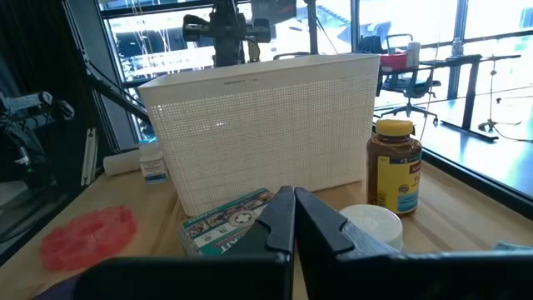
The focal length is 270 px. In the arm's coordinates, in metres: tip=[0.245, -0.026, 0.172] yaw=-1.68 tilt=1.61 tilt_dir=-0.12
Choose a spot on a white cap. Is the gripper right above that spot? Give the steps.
White cap: at (372, 217)
Going straight down, the gripper lands: below the picture
Error right in the picture ≈ 0.059 m
Error up in the picture ≈ 0.085 m
Picture right, in the arm's axes = (cos(yaw), sin(yaw)) = (cos(-1.68), sin(-1.68)) = (-0.109, -0.994)
Picture up, in the arm's axes = (-sin(yaw), cos(yaw)) = (0.994, -0.109)
Move = error right · picture right + error up · picture up = 0.059 · (-0.109, -0.994) + 0.085 · (0.994, -0.109) = (0.078, -0.068) m
Target = tip + move = (0.245, -0.026) + (0.078, -0.068) = (0.323, -0.094) m
Distance to move = √(0.078² + (-0.068)²) = 0.103 m
Lined up (within 0.02 m)? 0.103 ≥ 0.02, so no
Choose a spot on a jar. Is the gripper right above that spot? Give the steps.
Jar: at (393, 148)
Going straight down, the gripper lands: below the picture
Error right in the picture ≈ 0.140 m
Error up in the picture ≈ 0.238 m
Picture right, in the arm's axes = (cos(yaw), sin(yaw)) = (cos(-1.68), sin(-1.68)) = (-0.109, -0.994)
Picture up, in the arm's axes = (-sin(yaw), cos(yaw)) = (0.994, -0.109)
Move = error right · picture right + error up · picture up = 0.140 · (-0.109, -0.994) + 0.238 · (0.994, -0.109) = (0.221, -0.165) m
Target = tip + move = (0.245, -0.026) + (0.221, -0.165) = (0.466, -0.191) m
Distance to move = √(0.221² + (-0.165)²) = 0.276 m
Lined up (within 0.02 m)? 0.276 ≥ 0.02, so no
